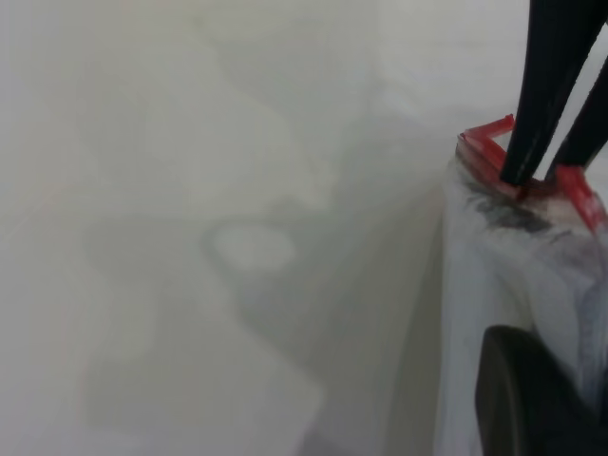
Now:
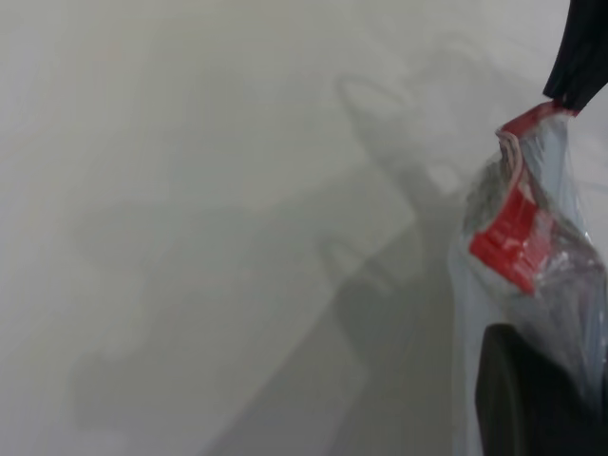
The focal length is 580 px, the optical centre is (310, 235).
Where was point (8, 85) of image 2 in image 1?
out of view
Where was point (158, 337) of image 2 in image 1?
out of view
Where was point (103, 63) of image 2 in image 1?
out of view
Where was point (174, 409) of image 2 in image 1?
out of view
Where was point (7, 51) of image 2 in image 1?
out of view
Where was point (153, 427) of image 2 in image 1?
out of view
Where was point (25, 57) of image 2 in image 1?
out of view
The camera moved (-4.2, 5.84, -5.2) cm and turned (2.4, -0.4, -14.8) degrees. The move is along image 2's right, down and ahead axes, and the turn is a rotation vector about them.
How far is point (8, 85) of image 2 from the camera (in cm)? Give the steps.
Same point in image 1: out of view, so can't triangulate
Depth by eye ≈ 24.5 cm
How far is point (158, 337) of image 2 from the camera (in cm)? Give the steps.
Same point in image 1: out of view, so can't triangulate
Depth by eye ≈ 21.6 cm
